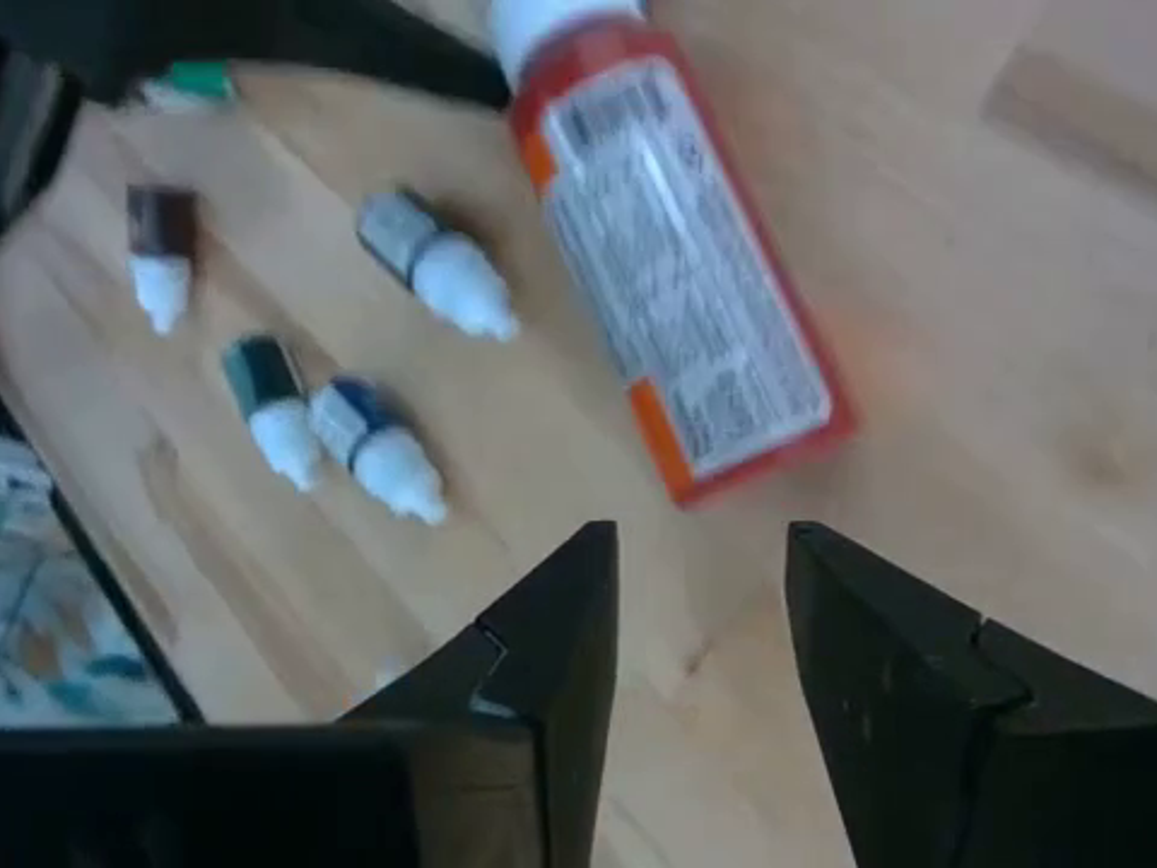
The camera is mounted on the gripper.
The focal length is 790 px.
Identify whichever of the larger dark-red bottle near (738,401) and the small white-capped bottle near (369,442) lies farther from the camera.
That would be the small white-capped bottle.
Along whichever side is longest, how long is the small white-capped bottle near (369,442)? No need to be exact.
About 2 in, I think.
